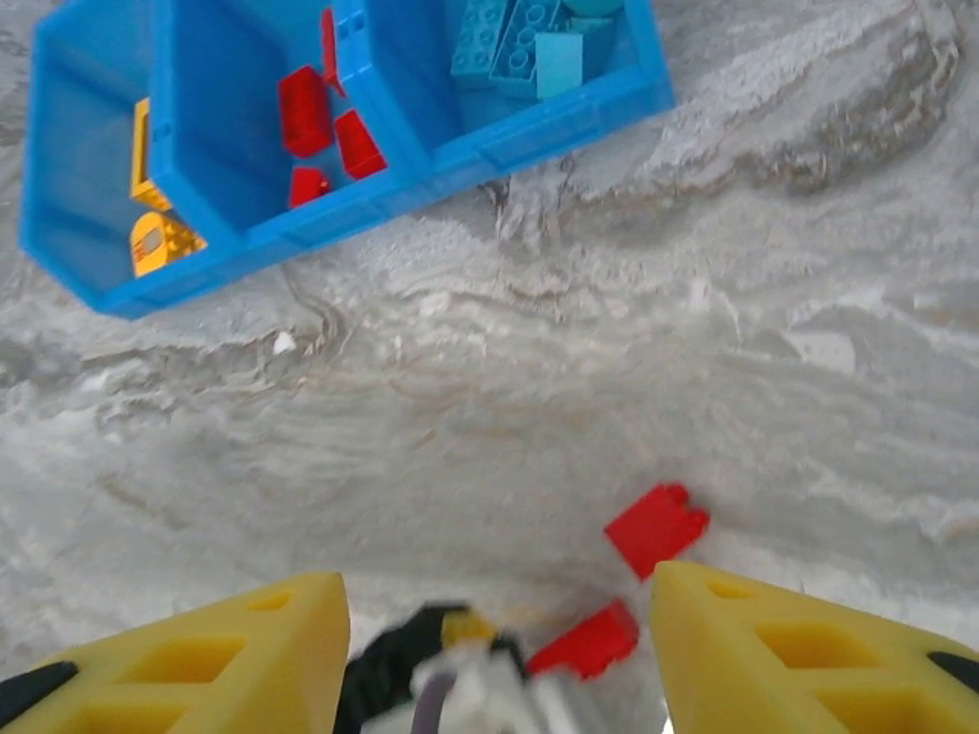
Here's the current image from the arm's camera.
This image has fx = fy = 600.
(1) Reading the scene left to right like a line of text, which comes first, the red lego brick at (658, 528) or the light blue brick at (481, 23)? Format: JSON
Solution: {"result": "the light blue brick"}
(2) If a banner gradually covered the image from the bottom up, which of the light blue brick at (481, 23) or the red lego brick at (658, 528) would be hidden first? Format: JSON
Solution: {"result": "the red lego brick"}
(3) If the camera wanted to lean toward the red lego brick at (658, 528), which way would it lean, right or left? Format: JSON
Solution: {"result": "right"}
